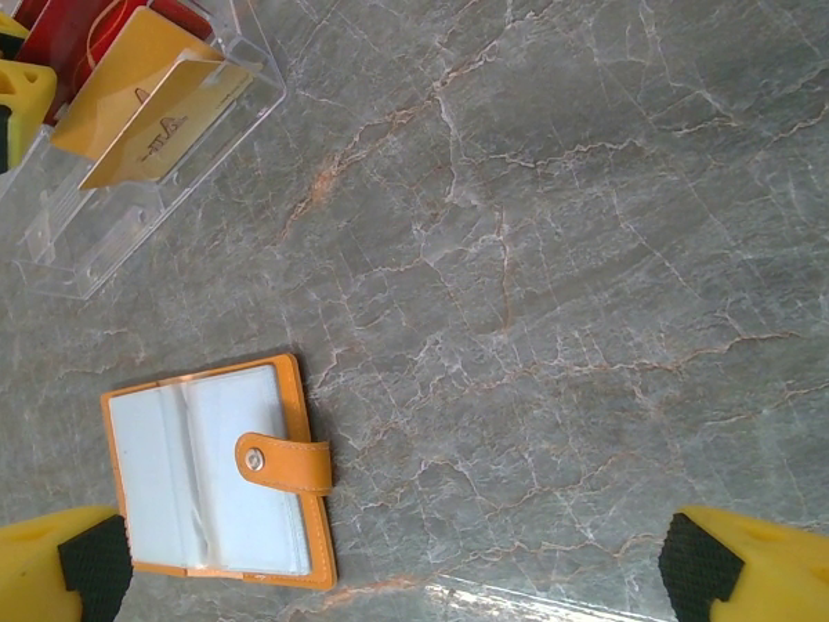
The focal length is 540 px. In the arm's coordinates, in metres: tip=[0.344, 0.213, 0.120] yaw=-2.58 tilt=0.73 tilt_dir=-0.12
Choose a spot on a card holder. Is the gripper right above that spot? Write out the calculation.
Card holder: pixel (223, 476)
Going straight down, the gripper lands at: (571, 427)
Error right in the picture ≈ -0.162 m
Error up in the picture ≈ -0.040 m
Picture right, in the arm's axes = (cos(yaw), sin(yaw)) = (cos(-2.58), sin(-2.58)) = (-0.846, -0.533)
Picture up, in the arm's axes = (-sin(yaw), cos(yaw)) = (0.533, -0.846)
Move = error right × picture right + error up × picture up = -0.162 × (-0.846, -0.533) + (-0.040) × (0.533, -0.846) = (0.116, 0.120) m
Goal = tip + move = (0.344, 0.213) + (0.116, 0.120) = (0.460, 0.333) m
Distance to move = √(0.116² + 0.120²) = 0.167 m
Lined up (within 0.02 m)? 0.167 ≥ 0.02, so no
